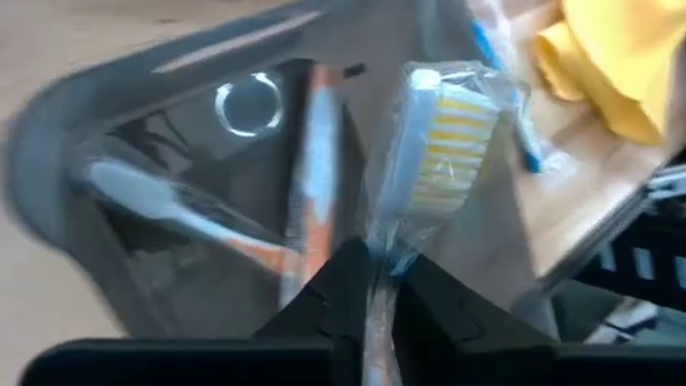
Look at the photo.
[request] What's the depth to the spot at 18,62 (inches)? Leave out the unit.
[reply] 5.5
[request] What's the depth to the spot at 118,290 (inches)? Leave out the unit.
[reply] 6.4
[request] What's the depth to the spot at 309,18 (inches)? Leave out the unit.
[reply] 7.6
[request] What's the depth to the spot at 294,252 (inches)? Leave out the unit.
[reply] 7.0
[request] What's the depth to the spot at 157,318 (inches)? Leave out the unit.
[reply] 6.8
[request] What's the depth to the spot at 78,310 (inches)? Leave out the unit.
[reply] 6.2
